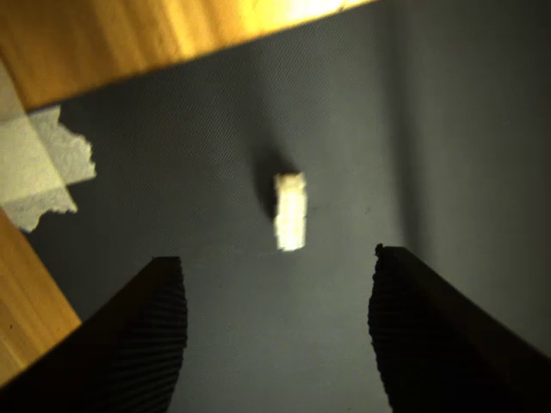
* **the white terminal at (291, 211) longest visible dimension:** 4 centimeters
* **the white terminal at (291, 211) depth from viewpoint:** 24 centimeters
